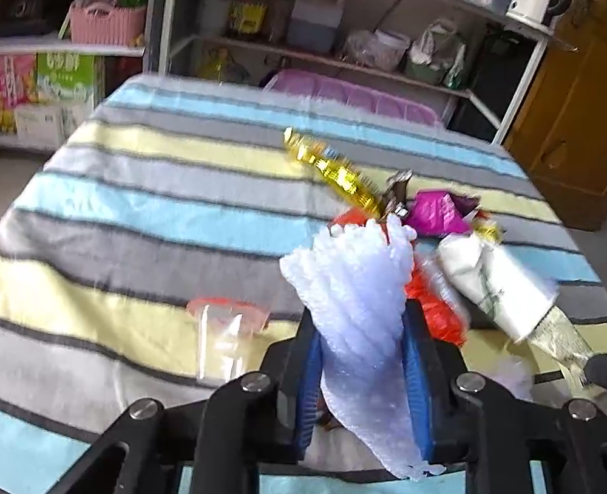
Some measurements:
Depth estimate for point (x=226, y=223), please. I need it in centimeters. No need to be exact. Approximately 29 cm.
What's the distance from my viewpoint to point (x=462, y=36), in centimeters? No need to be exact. I'd say 110 cm.
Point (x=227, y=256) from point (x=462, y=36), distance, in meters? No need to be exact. Around 1.29 m.
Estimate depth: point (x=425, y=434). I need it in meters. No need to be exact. Point (x=425, y=434) sits about 0.07 m away.
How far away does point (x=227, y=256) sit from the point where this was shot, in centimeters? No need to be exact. Depth: 26 cm.
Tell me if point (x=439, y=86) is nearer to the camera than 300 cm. yes
